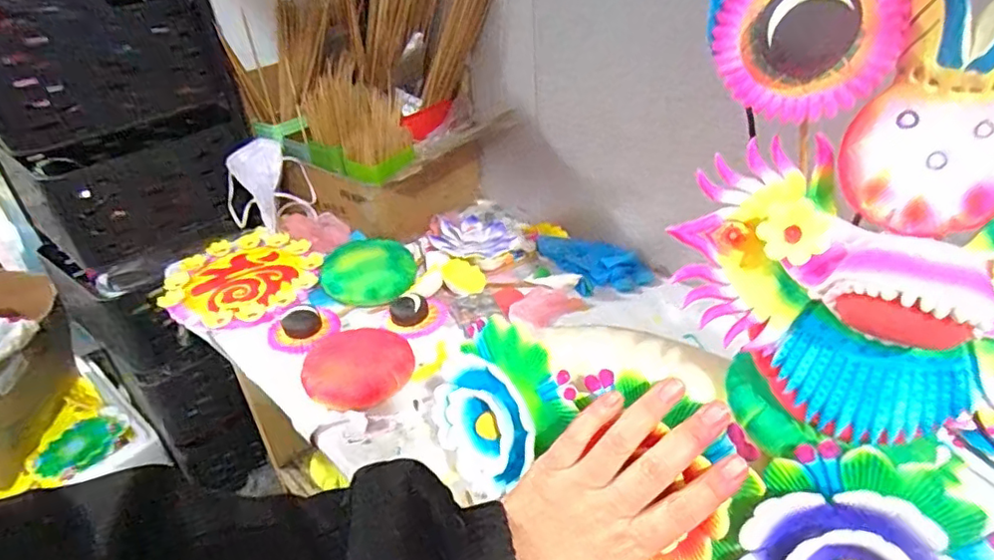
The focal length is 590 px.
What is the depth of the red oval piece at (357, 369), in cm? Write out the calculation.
Opposite edges: (301, 369), (414, 369)
True size ≈ 11.6 cm
Size in the image = 414 − 301 = 113 px
Distance = focal length × true size / size in the image = 590 × 11.6 / 113 = 60.6 cm
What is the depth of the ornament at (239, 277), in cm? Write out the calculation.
Opposite edges: (162, 307), (323, 254)
True size ≈ 22.3 cm
Size in the image = √((323 − 162)² + (307 − 254)²) = 169 px
Distance = focal length × true size / size in the image = 590 × 22.3 / 169 = 77.9 cm
